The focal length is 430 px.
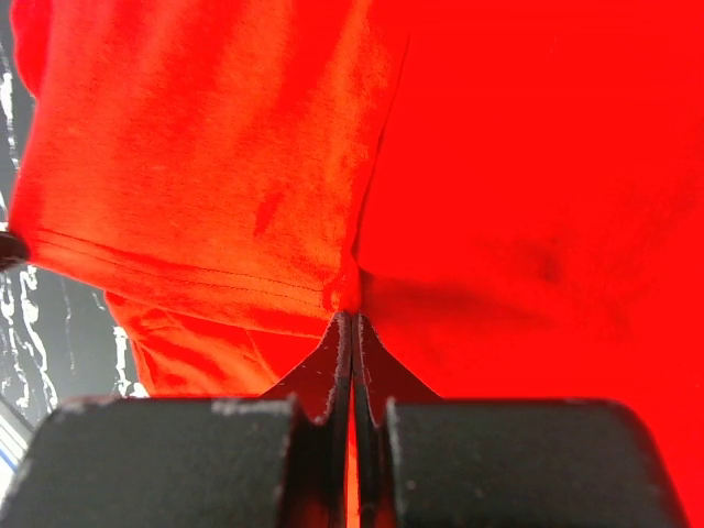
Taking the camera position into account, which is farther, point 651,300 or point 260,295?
point 260,295

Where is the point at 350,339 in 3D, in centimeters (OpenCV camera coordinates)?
(-0.2, 2.0, 12.2)

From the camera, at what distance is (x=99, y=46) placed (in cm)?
17.5

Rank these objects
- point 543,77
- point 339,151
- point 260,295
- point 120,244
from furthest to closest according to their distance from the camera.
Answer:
point 120,244 > point 260,295 > point 339,151 > point 543,77

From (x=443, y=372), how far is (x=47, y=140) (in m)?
0.195

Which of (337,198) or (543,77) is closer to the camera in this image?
(543,77)

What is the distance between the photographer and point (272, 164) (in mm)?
154

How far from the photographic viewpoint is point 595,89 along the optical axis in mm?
106

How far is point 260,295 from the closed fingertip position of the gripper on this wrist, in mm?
40

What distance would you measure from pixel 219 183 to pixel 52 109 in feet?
0.304

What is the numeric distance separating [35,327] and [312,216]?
0.299m

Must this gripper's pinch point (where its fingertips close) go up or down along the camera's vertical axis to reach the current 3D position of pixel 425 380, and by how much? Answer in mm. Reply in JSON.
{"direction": "down", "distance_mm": 19}

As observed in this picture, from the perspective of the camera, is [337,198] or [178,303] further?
[178,303]

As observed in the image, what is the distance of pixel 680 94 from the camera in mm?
98

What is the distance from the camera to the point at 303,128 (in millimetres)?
146

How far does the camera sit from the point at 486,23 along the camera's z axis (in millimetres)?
113

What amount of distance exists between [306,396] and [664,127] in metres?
0.103

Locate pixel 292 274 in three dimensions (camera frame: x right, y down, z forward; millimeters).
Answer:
(-24, 2, 158)

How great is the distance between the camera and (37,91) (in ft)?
0.669

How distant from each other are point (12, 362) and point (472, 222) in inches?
17.02

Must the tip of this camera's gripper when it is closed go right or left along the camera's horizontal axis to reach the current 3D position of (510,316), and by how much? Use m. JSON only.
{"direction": "right", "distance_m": 0.048}

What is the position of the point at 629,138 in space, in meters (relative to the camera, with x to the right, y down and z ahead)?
(0.068, -0.032, 0.105)

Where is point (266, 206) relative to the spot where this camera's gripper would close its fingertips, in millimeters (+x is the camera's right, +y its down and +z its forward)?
(-31, -42, 9)

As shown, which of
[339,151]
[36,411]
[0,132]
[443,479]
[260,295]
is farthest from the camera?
[36,411]

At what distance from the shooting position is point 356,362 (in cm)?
10.3

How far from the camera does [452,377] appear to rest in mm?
143

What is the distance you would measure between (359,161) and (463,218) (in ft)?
0.126
